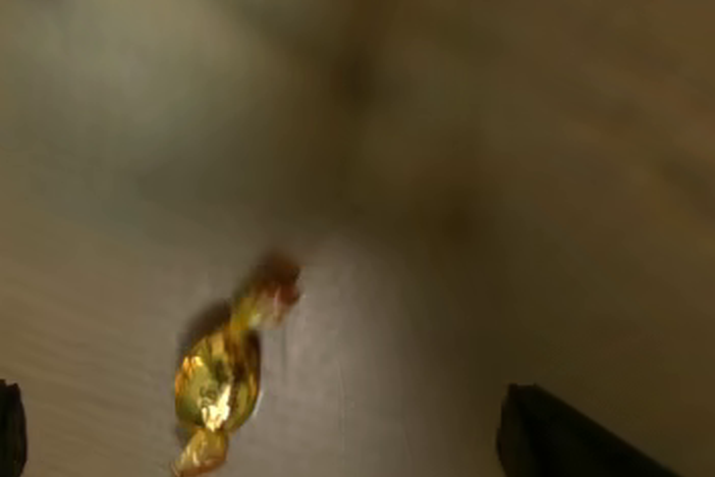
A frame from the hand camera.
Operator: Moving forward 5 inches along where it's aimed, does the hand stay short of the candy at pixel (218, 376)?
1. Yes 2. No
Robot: 2. No
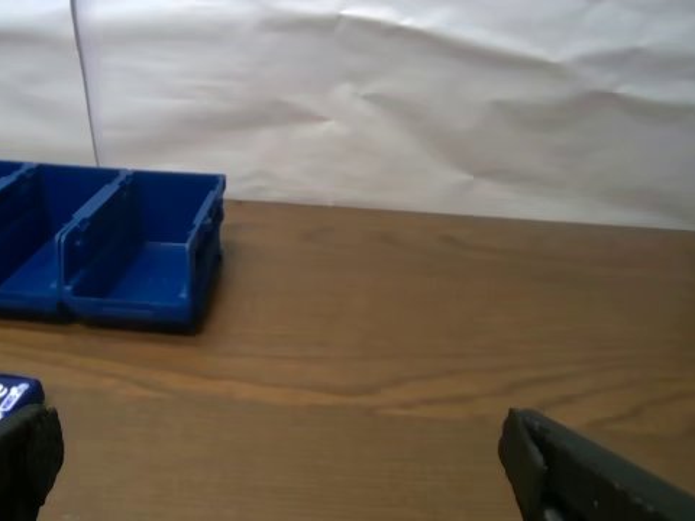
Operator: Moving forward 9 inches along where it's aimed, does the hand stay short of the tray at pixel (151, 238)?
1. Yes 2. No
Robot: 1. Yes
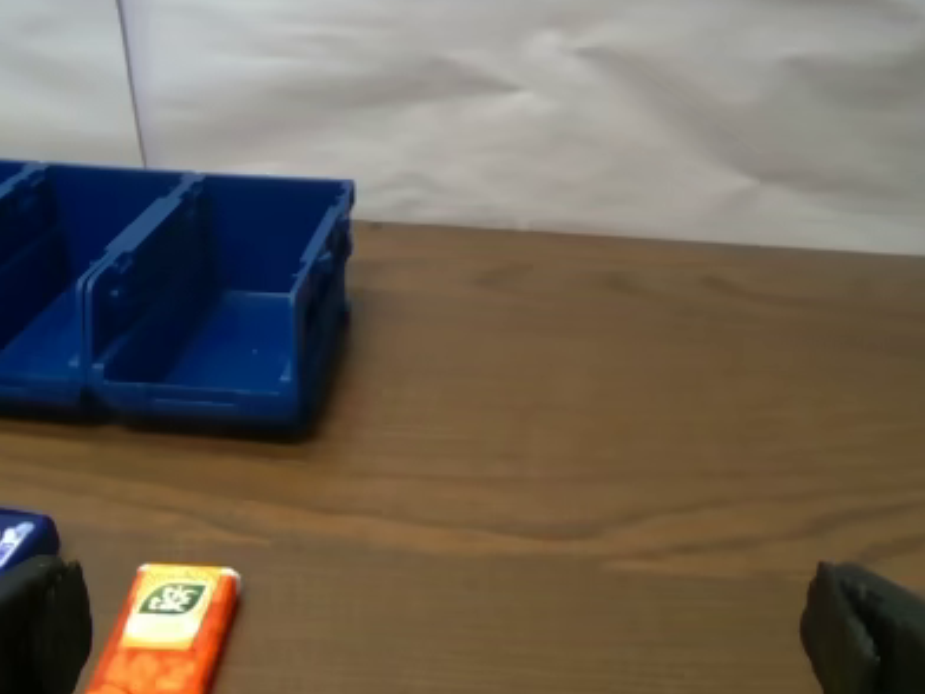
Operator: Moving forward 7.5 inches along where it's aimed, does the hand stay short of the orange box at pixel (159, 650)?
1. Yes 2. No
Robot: 2. No
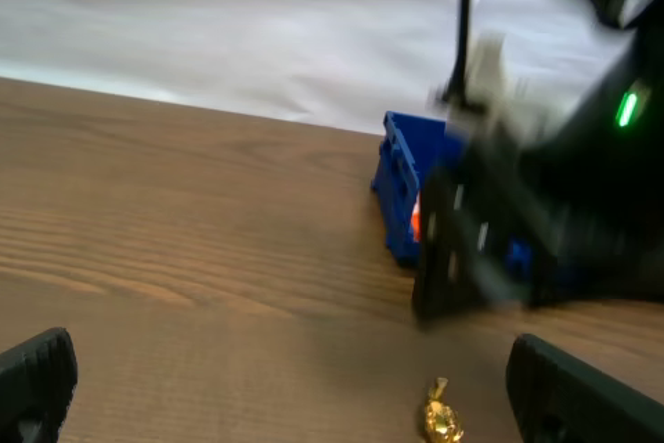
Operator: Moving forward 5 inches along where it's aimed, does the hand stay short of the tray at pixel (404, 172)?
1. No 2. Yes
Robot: 2. Yes
